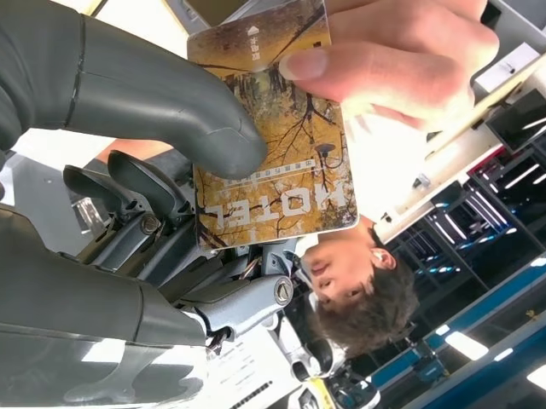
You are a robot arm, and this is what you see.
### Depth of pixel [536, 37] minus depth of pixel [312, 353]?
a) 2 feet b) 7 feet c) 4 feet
a

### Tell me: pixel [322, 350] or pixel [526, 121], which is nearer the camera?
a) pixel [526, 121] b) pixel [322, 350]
b

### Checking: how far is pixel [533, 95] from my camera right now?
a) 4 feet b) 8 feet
b

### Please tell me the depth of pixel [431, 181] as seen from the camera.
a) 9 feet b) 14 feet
a

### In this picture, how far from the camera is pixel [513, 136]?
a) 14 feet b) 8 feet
b

